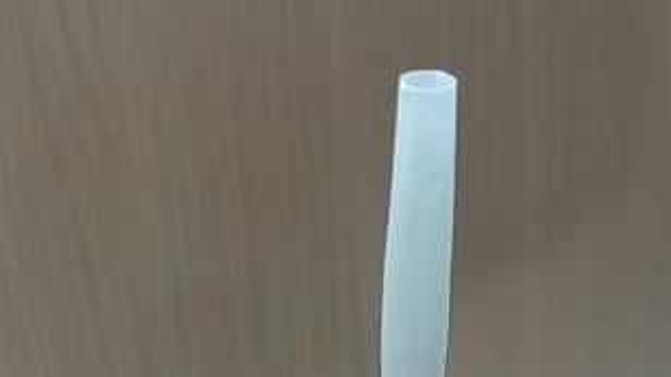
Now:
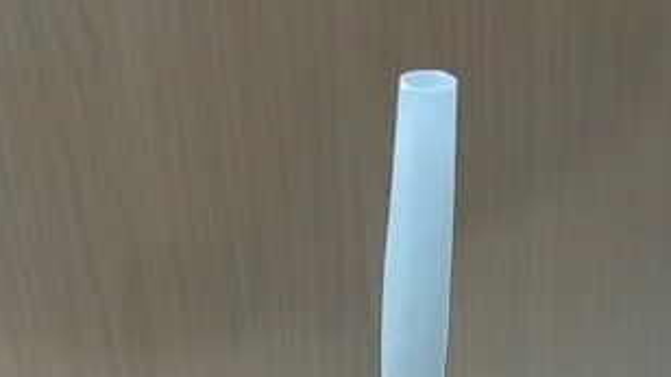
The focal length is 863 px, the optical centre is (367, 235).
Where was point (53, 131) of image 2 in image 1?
[65, 213]
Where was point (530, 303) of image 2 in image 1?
[521, 360]
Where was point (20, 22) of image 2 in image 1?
[36, 116]
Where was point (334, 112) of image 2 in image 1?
[328, 186]
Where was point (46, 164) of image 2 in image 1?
[59, 243]
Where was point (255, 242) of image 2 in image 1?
[255, 310]
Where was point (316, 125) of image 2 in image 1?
[312, 199]
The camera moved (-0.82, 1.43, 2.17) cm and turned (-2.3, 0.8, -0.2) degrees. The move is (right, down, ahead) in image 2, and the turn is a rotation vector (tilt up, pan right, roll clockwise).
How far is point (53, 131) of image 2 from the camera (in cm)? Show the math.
Match in image 1: (65, 213)
Lens distortion: small
Without the rotation = (65, 213) rotated by (2.3, -0.8, 0.2) degrees = (51, 177)
Parallax in y = 177 − 131 = 46 px
Pixels from centre = 177 − 235 = -58 px
Depth = (focal length × move down − pixels from centre × move ahead) ÷ parallax = (863 × 1.43 − (-58) × 2.17) ÷ 46 = (1234.09 − (-125.86)) ÷ 46 = 1359.95 ÷ 46 = 29.6 cm
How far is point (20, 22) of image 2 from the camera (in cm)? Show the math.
Match in image 1: (36, 116)
Lens distortion: small
Without the rotation = (36, 116) rotated by (2.3, -0.8, 0.2) degrees = (20, 79)
Parallax in y = 79 − 22 = 57 px
Pixels from centre = 79 − 235 = -156 px
Depth = (focal length × move down − pixels from centre × move ahead) ÷ parallax = (863 × 1.43 − (-156) × 2.17) ÷ 57 = (1234.09 − (-338.52)) ÷ 57 = 1572.61 ÷ 57 = 27.6 cm
